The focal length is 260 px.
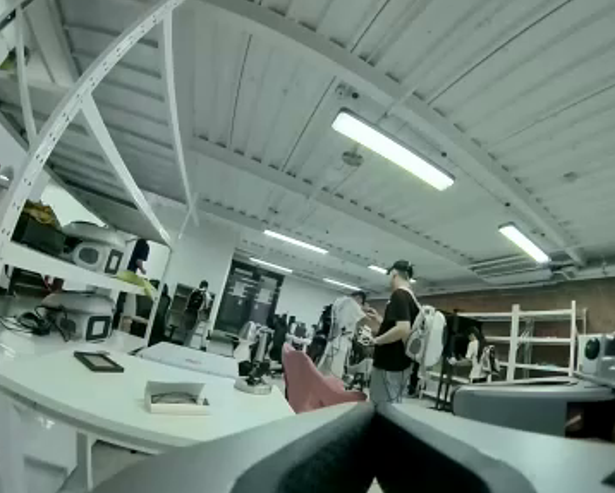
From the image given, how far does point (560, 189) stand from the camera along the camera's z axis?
193.6 centimetres

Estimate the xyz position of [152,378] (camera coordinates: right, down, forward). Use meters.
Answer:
(-0.530, 0.415, 0.762)

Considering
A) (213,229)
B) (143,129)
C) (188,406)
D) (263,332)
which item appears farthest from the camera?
(213,229)

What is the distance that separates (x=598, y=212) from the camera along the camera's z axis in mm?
1883

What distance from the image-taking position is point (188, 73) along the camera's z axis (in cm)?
223.1

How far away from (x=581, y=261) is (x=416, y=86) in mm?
3841

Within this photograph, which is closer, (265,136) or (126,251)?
(126,251)

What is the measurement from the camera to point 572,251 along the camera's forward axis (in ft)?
8.194

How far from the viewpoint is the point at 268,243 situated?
5.071 meters

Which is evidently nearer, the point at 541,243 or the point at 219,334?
the point at 541,243

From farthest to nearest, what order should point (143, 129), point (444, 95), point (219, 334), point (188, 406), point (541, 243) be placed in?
point (219, 334)
point (541, 243)
point (444, 95)
point (143, 129)
point (188, 406)

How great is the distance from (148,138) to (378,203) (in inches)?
110.56

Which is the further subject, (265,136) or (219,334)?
(219,334)

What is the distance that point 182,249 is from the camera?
518.2 centimetres

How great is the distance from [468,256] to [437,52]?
382.5cm

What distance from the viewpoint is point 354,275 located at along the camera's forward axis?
506.3 centimetres

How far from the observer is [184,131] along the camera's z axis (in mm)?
2974

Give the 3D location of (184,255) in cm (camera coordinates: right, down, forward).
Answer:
(-246.3, 14.3, 516.2)

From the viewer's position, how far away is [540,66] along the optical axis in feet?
3.659

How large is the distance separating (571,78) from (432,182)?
1.405 m

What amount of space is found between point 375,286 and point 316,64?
4.170 m

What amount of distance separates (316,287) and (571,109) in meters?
4.623

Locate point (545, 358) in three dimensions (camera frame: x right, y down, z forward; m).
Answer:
(3.696, 1.755, 2.761)
